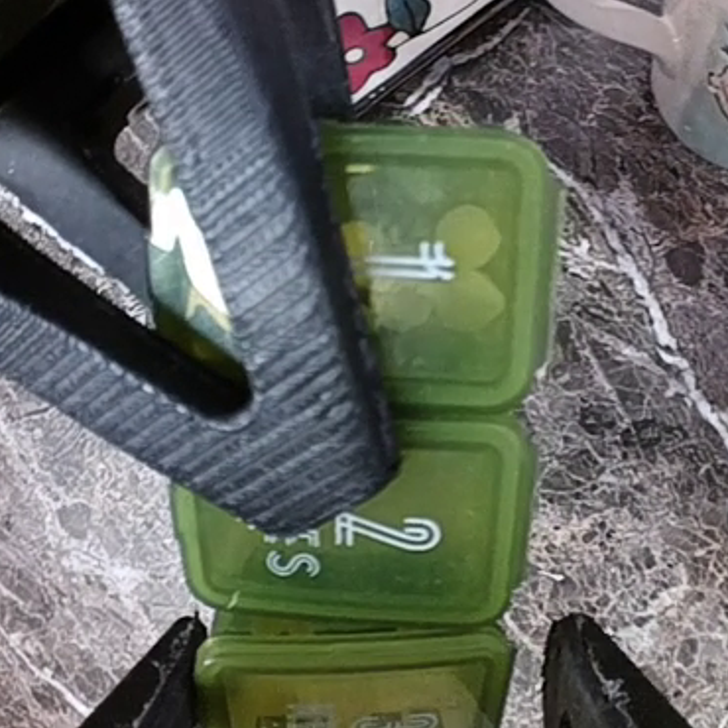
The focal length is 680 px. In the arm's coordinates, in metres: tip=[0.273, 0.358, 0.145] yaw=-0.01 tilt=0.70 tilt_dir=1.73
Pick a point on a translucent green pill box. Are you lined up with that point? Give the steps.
Translucent green pill box: at (345, 705)
Where the gripper would land, going straight down: (383, 650)
Offset right in the image ≈ -0.002 m
Offset up in the image ≈ -0.002 m
Image right, in the arm's axes = (cos(yaw), sin(yaw)) = (cos(-0.01), sin(-0.01)) = (1.000, -0.010)
Image up, in the arm's axes = (-sin(yaw), cos(yaw)) = (0.010, 1.000)
Move = offset right × image right + offset up × image up = -0.002 × (1.000, -0.010) + (-0.002) × (0.010, 1.000) = (-0.002, -0.002) m
New position = tip + move = (0.273, 0.358) + (-0.002, -0.002) = (0.271, 0.356) m
Distance to move = √((-0.002)² + (-0.002)²) = 0.003 m
Lined up (within 0.02 m)? 0.003 < 0.02, so yes
